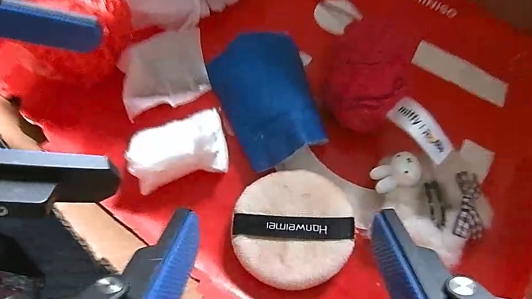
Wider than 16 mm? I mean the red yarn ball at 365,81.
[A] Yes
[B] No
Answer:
[A]
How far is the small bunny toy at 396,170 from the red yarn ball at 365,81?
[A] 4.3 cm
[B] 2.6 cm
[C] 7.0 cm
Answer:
[A]
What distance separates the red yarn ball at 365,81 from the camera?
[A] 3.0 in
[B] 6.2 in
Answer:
[B]
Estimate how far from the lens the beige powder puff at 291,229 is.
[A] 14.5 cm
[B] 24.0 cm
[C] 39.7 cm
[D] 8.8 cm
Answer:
[A]
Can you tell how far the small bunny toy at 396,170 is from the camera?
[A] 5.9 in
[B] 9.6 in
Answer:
[A]
